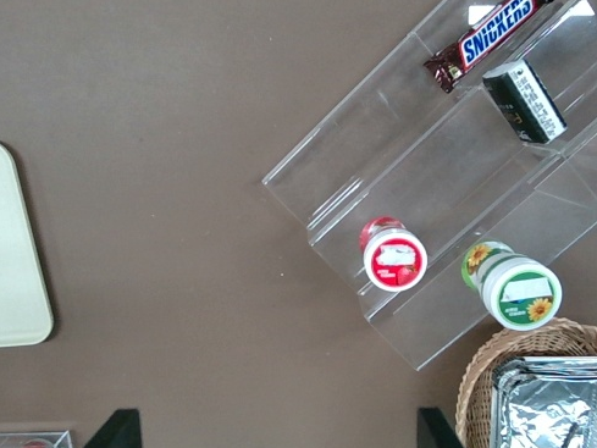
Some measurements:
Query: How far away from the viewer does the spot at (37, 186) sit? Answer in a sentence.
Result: Looking through the camera, the spot at (37, 186) is about 582 millimeters away.
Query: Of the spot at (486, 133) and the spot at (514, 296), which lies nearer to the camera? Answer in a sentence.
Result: Of the spot at (486, 133) and the spot at (514, 296), the one in front from the camera's view is the spot at (514, 296).
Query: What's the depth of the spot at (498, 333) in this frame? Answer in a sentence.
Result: Judging by eye, the spot at (498, 333) is 570 millimeters from the camera.
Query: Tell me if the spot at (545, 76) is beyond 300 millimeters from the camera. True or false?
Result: True.
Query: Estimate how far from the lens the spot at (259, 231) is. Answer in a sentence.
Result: The spot at (259, 231) appears at a camera distance of 582 millimeters.
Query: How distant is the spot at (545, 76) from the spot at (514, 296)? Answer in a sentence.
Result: The actual distance between the spot at (514, 296) and the spot at (545, 76) is close to 306 millimeters.
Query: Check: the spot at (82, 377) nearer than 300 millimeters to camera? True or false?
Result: False.
